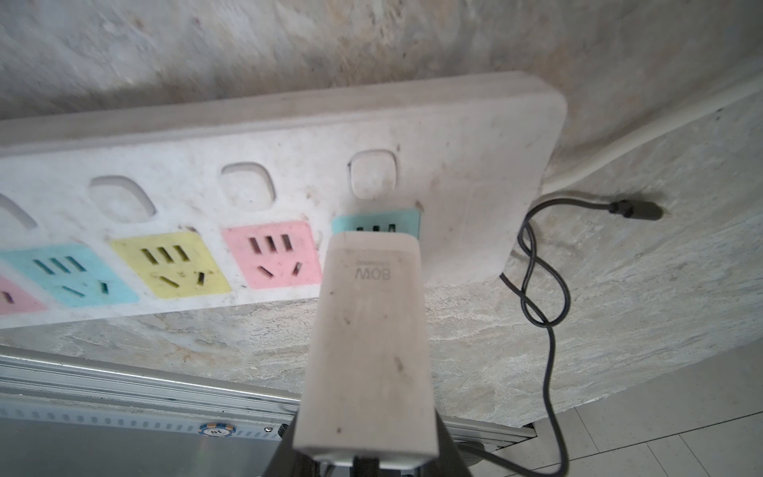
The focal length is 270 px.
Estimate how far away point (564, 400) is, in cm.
37.0
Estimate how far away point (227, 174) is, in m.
0.087
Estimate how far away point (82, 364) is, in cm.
21.5
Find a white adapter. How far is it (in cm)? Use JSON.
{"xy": [368, 343], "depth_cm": 7.4}
